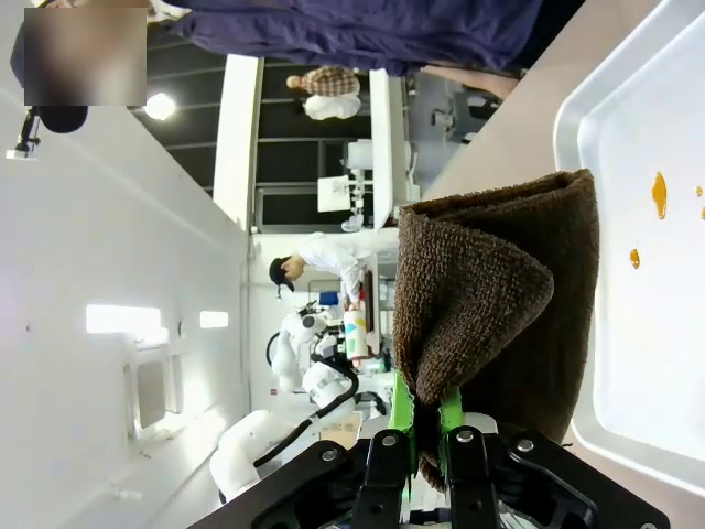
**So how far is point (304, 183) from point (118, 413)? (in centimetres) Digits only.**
430.3

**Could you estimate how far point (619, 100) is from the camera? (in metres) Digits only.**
0.290

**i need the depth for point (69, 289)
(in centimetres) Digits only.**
179.1

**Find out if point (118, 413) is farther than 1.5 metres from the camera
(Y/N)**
Y

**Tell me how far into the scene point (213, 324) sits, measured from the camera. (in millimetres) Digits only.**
4258

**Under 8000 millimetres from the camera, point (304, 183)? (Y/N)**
Y

